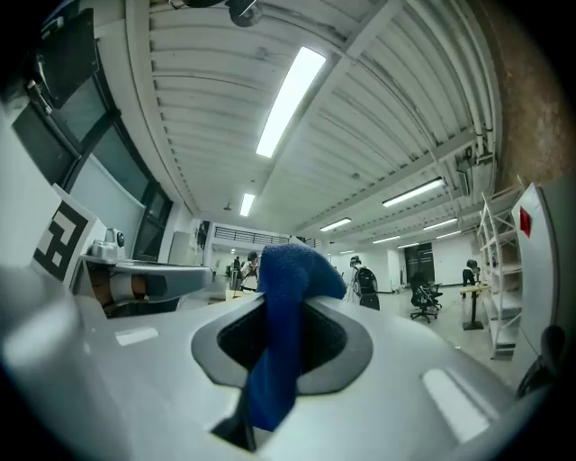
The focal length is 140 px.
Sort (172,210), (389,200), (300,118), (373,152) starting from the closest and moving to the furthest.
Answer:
(300,118), (373,152), (389,200), (172,210)

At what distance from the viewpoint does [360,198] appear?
256.5 centimetres

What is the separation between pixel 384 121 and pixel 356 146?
0.495 m

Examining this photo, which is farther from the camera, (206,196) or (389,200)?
(206,196)

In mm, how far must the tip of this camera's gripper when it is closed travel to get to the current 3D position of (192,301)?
4063

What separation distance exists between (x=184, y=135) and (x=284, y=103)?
60.25 inches

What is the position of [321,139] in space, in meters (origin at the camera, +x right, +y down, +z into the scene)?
(0.447, -1.115, 1.543)

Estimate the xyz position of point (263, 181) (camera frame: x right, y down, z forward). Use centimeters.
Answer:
(-44.9, -83.6, 246.6)

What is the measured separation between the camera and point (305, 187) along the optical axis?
2.622 metres

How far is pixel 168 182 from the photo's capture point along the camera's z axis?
2.036 m

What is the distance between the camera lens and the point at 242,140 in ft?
5.188

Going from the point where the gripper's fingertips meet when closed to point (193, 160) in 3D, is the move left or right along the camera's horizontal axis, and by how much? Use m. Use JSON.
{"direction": "left", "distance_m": 1.576}

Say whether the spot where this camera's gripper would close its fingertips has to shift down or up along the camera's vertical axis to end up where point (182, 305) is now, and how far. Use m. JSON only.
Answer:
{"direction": "down", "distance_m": 1.785}

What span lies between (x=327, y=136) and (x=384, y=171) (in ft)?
4.109

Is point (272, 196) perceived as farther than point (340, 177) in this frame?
Yes

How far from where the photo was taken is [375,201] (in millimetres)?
2817

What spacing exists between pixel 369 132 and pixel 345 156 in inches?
19.14

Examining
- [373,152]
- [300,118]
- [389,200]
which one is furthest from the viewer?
[389,200]

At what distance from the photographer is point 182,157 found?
1780 millimetres

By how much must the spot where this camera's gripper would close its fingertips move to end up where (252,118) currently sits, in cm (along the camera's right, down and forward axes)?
(-38.8, -128.0, 117.9)

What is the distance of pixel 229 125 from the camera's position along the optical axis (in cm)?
135.7

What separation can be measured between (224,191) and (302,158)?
1896 millimetres

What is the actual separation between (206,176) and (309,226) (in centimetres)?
310.9

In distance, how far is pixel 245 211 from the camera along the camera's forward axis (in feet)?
9.851

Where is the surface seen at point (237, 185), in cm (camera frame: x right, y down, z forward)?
(-102.5, -81.8, 263.2)

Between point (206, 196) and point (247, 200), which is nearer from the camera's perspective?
point (247, 200)

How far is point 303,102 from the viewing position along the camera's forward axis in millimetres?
1080
